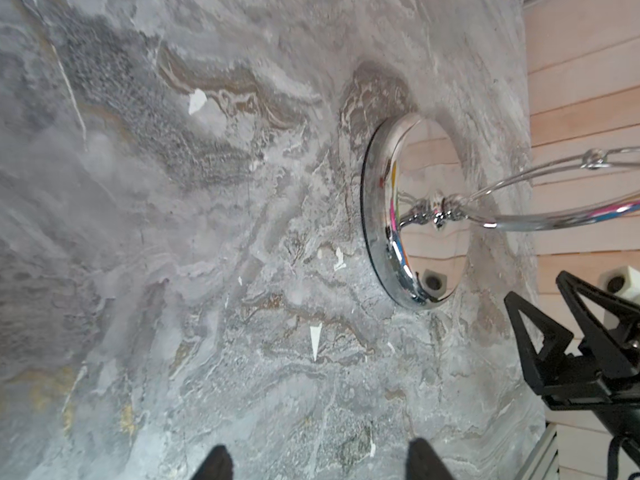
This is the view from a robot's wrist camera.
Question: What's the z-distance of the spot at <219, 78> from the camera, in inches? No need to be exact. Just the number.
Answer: 7

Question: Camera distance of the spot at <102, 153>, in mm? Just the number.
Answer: 138

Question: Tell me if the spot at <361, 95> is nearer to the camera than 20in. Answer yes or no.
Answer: yes

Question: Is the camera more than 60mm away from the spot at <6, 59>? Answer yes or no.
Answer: yes

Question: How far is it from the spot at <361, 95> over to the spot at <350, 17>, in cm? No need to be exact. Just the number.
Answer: 5

